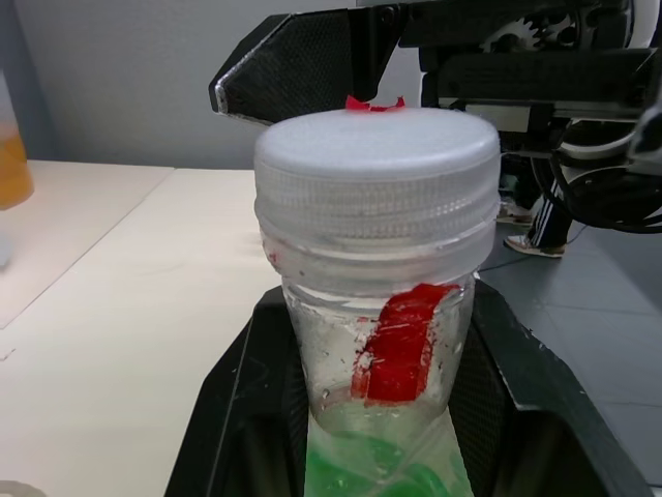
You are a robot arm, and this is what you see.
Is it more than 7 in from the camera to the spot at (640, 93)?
no
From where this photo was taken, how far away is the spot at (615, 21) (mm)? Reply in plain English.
The z-distance from the camera to the spot at (615, 21) is 104 mm.
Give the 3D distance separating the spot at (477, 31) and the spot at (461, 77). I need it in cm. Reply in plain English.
distance from the spot at (477, 31) to the spot at (461, 77) is roughly 1.2 cm
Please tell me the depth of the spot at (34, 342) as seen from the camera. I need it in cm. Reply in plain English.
Looking through the camera, the spot at (34, 342) is about 30.6 cm away.
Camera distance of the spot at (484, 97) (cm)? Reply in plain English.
In camera coordinates, the spot at (484, 97) has a depth of 11.6 cm.
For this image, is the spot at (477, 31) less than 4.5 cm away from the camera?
no
